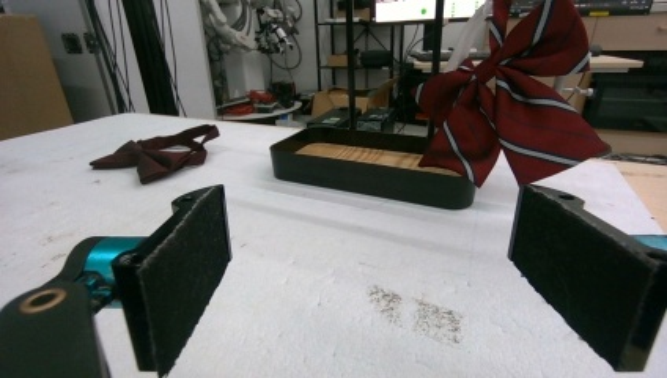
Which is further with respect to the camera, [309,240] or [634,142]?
[634,142]

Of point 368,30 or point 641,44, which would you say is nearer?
point 641,44

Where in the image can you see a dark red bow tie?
[153, 151]

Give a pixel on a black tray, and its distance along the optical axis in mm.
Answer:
(370, 174), 298 mm

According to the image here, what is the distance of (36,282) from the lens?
213mm

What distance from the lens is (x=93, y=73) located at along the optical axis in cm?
186.8

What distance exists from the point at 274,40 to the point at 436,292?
9.747ft

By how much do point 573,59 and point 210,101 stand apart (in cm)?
258.3

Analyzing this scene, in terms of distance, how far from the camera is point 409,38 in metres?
2.948

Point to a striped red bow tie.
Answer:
(510,95)

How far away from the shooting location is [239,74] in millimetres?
2979

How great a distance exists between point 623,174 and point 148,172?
52.0cm

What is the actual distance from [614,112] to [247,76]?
2691 millimetres

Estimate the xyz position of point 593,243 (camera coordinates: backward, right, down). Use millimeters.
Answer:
(-70, 54, 11)

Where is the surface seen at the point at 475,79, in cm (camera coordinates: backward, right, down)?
(-27.0, 11.3, -8.6)

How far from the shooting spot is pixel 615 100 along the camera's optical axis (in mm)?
2043

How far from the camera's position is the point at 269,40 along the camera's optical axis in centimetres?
282.0

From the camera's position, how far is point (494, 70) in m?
0.260

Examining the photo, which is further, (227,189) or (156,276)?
(227,189)

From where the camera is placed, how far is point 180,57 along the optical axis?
221.9 centimetres
